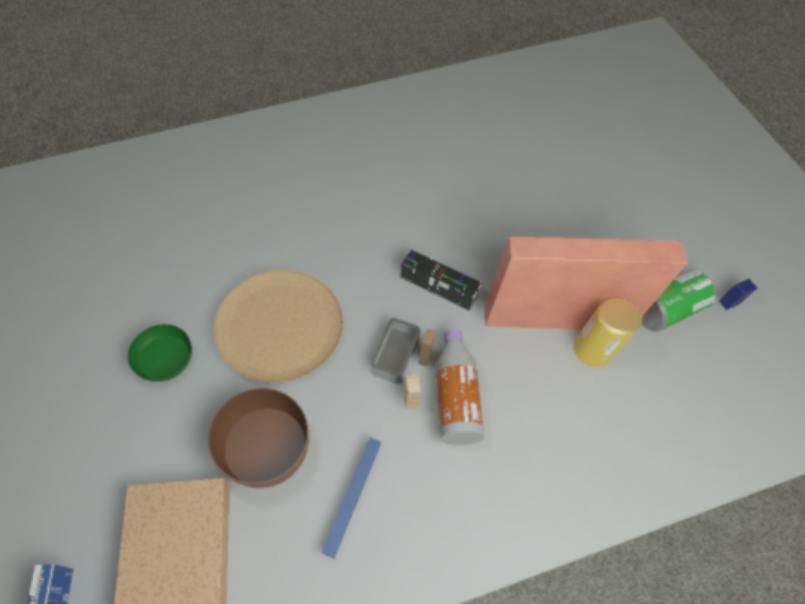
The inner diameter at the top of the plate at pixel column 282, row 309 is 22.1 cm.
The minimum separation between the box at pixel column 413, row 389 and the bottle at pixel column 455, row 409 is 3.0 cm.
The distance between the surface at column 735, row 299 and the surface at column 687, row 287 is 11.1 cm.
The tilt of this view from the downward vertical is 32°.
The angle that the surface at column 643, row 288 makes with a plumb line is 0°.
